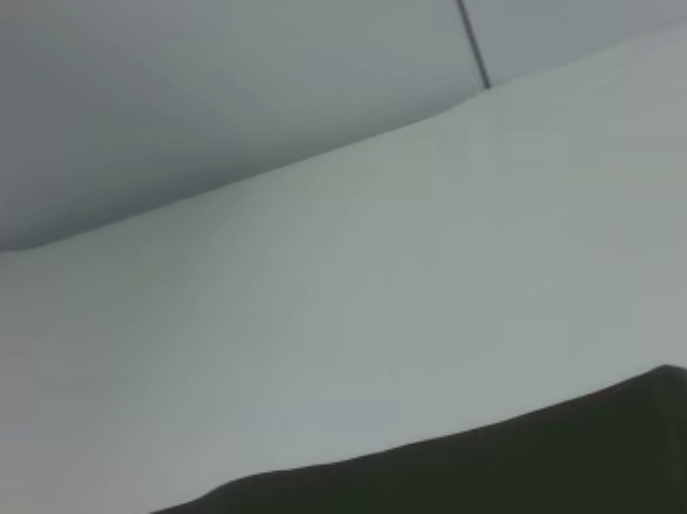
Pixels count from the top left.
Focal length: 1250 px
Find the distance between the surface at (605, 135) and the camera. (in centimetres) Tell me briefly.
The camera sees the surface at (605, 135) at a depth of 71.1 centimetres.
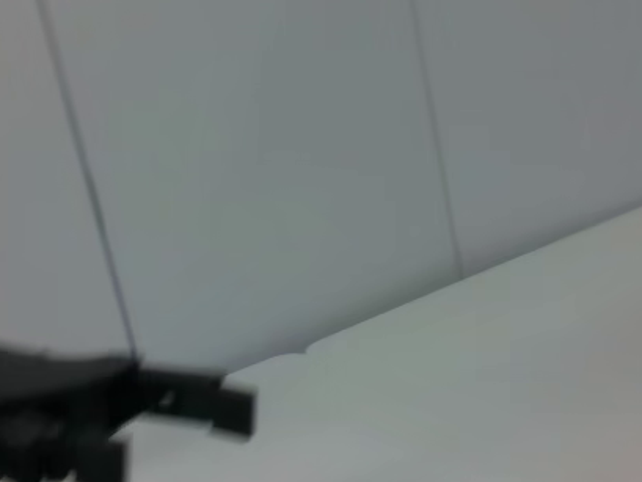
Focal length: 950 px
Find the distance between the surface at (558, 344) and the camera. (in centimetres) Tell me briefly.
The camera sees the surface at (558, 344) at a depth of 82.9 centimetres.
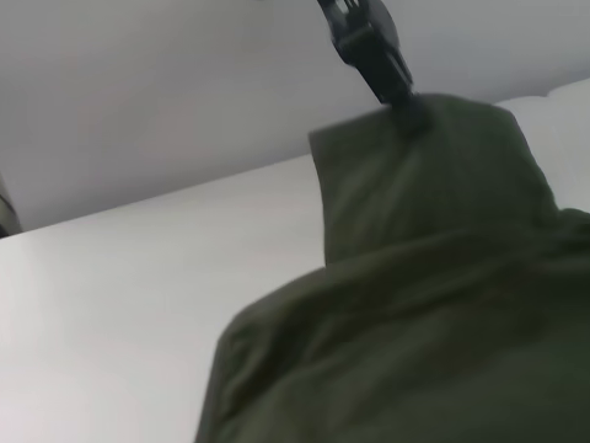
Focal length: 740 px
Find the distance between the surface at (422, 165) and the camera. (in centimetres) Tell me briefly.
The camera sees the surface at (422, 165) at a depth of 52.6 centimetres.
